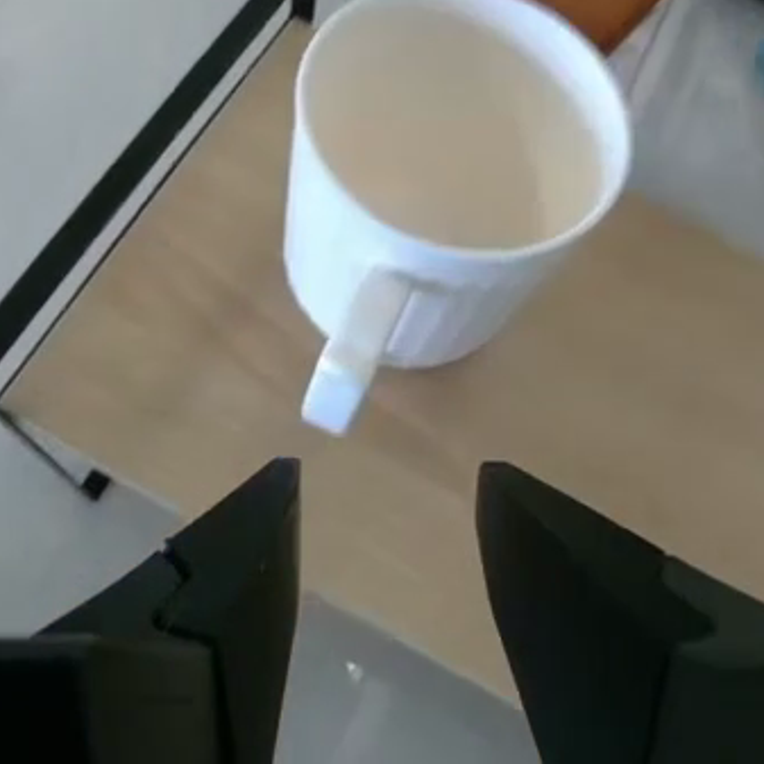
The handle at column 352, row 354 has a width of 1.3 cm.
